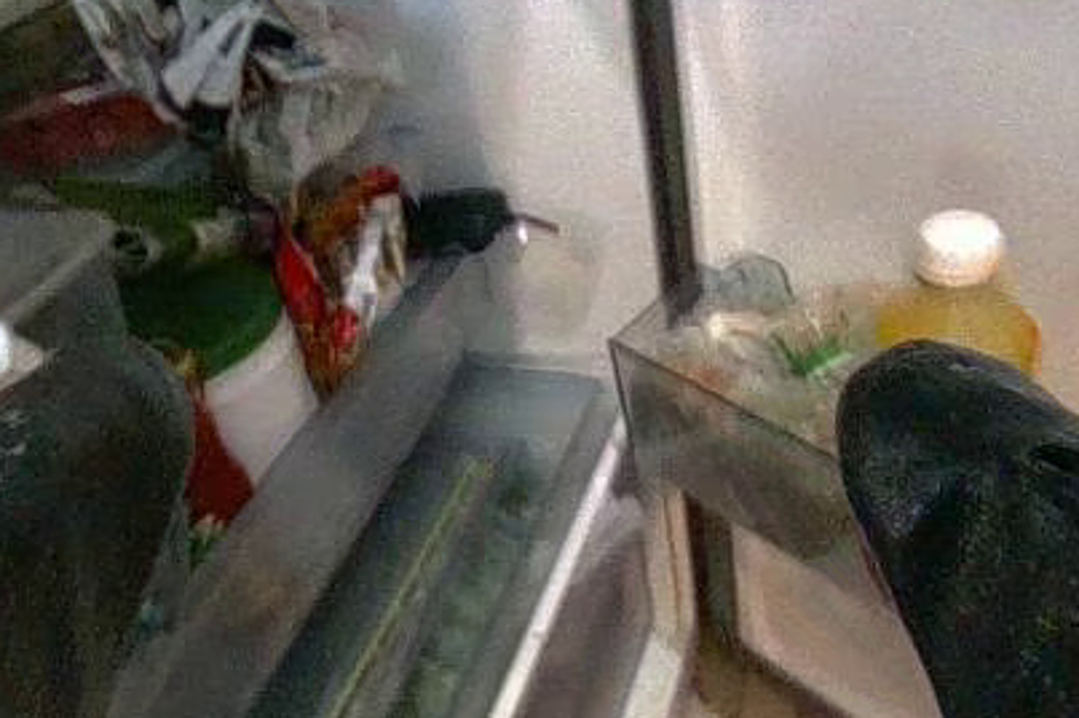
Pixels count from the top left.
Prompt: What translation vector, in metres, points from the camera to the orange juice bottle? Axes: x right, y up, z forward.
Response: [0.190, 0.017, 0.412]

